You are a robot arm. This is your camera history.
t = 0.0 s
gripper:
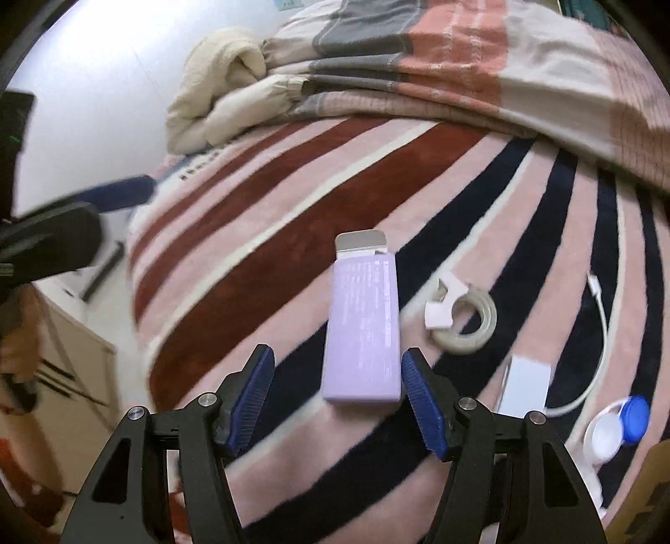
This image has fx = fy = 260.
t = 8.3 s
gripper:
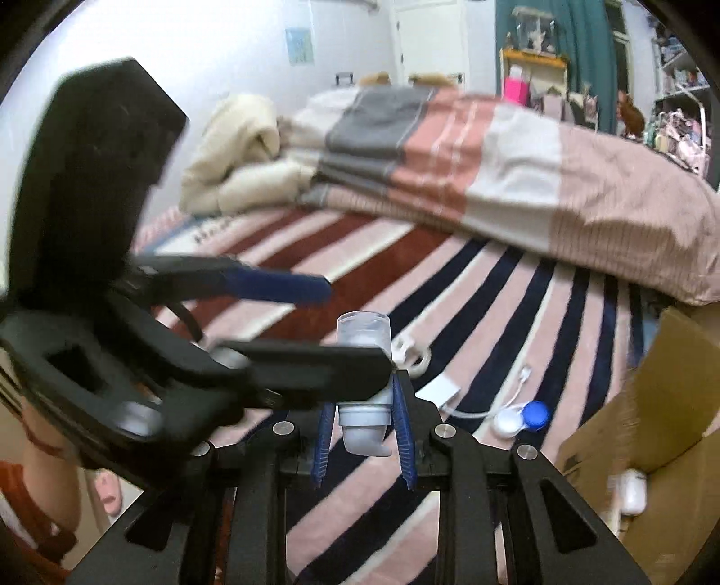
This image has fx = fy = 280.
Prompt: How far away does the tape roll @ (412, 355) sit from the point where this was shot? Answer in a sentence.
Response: From the lens, the tape roll @ (412, 355) is about 29.8 centimetres away.

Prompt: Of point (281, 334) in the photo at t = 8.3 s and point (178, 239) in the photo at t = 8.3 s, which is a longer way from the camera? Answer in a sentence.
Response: Given point (281, 334) in the photo at t = 8.3 s and point (178, 239) in the photo at t = 8.3 s, the farther one from the lens is point (178, 239) in the photo at t = 8.3 s.

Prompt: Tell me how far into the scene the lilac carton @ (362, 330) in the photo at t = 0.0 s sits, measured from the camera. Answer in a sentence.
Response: The distance from the camera to the lilac carton @ (362, 330) in the photo at t = 0.0 s comes out to 12.6 centimetres.

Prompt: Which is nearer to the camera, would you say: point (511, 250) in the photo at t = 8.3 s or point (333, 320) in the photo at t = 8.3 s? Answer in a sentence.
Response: Of point (511, 250) in the photo at t = 8.3 s and point (333, 320) in the photo at t = 8.3 s, nearest the camera position is point (333, 320) in the photo at t = 8.3 s.

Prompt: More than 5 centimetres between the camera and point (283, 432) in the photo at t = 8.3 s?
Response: Yes.

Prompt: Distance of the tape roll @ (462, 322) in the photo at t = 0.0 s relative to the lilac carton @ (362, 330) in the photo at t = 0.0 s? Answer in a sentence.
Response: The segment joining the lilac carton @ (362, 330) in the photo at t = 0.0 s and the tape roll @ (462, 322) in the photo at t = 0.0 s has a length of 6.4 centimetres.

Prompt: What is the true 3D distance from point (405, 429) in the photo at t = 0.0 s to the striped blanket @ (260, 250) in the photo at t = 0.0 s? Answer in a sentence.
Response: Measured point to point, point (405, 429) in the photo at t = 0.0 s and the striped blanket @ (260, 250) in the photo at t = 0.0 s are 18.3 centimetres apart.

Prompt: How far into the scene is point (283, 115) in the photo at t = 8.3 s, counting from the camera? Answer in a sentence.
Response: From where the picture was taken, point (283, 115) in the photo at t = 8.3 s is about 63.5 centimetres away.

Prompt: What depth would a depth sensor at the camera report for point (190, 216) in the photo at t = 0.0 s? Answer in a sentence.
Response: From the lens, point (190, 216) in the photo at t = 0.0 s is about 32.0 centimetres away.

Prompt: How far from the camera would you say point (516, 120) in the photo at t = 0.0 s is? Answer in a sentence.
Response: Judging by eye, point (516, 120) in the photo at t = 0.0 s is 21.6 centimetres from the camera.

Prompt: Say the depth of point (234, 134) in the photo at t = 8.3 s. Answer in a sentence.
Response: The estimated depth of point (234, 134) in the photo at t = 8.3 s from the camera is 55.2 centimetres.

